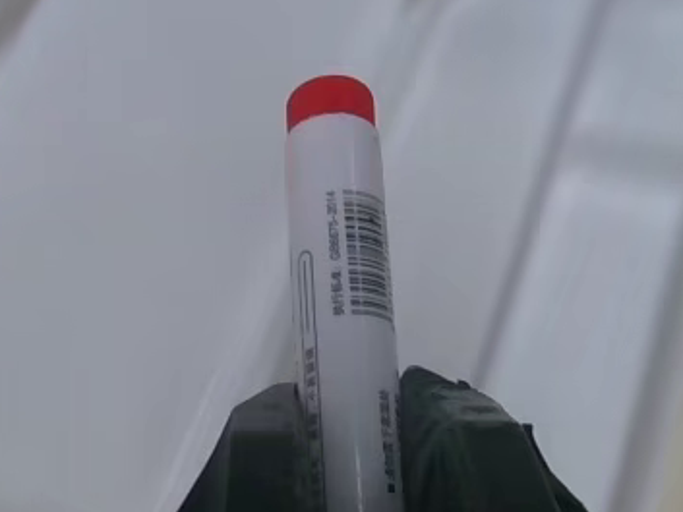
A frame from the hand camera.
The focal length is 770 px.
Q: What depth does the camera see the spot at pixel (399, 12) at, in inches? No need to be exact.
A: About 9 in from the camera.
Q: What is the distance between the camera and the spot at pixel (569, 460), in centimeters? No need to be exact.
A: I'd say 17 cm.
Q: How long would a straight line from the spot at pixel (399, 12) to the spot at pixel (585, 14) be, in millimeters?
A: It comes to 53 mm.
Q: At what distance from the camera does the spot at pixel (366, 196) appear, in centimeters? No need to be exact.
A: Its depth is about 11 cm.
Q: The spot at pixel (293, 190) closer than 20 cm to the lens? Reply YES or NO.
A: YES
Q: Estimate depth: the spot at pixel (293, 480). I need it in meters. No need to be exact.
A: It's roughly 0.07 m from the lens.
